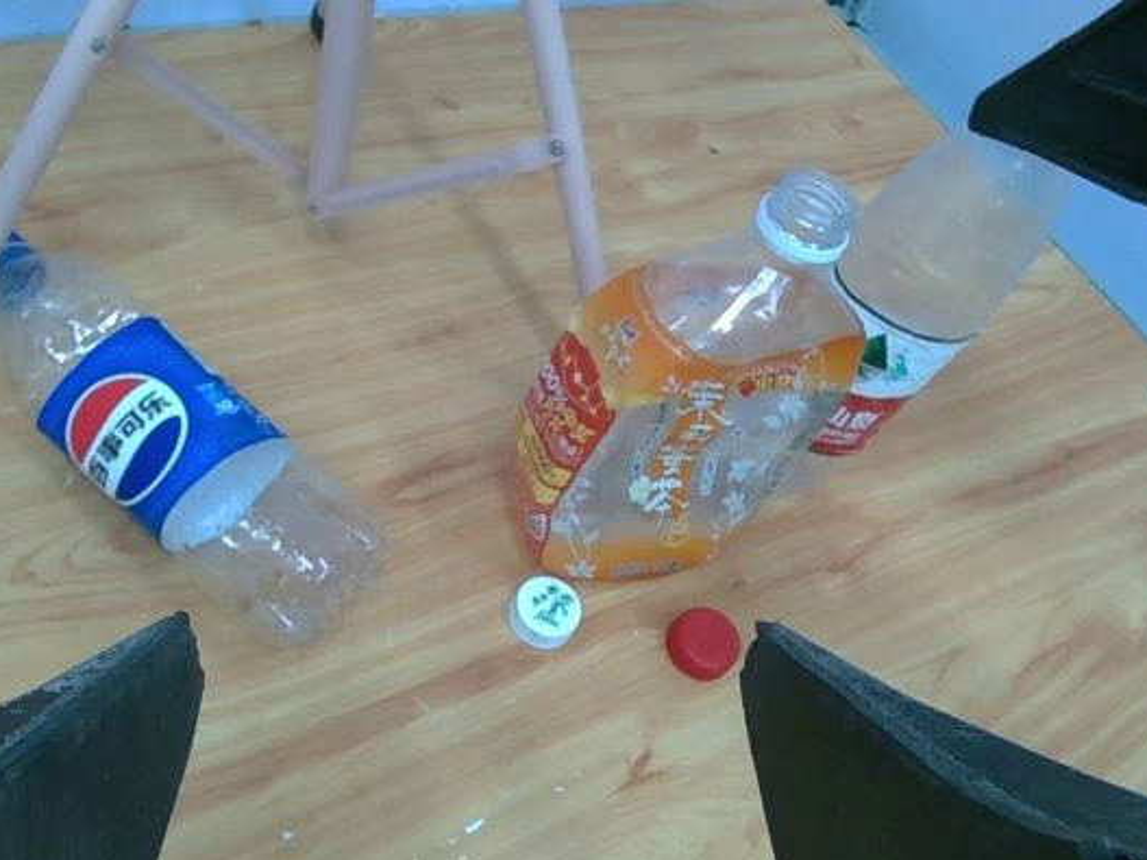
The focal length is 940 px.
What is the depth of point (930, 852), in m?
0.090
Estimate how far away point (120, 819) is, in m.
0.115
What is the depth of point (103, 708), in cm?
10.9
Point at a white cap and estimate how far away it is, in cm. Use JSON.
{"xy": [543, 608], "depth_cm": 40.3}
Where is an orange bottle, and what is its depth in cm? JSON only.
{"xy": [697, 375], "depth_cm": 31.8}
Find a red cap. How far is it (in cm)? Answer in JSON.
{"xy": [704, 636], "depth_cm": 41.5}
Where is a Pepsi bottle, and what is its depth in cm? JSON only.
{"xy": [146, 419], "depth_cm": 36.1}
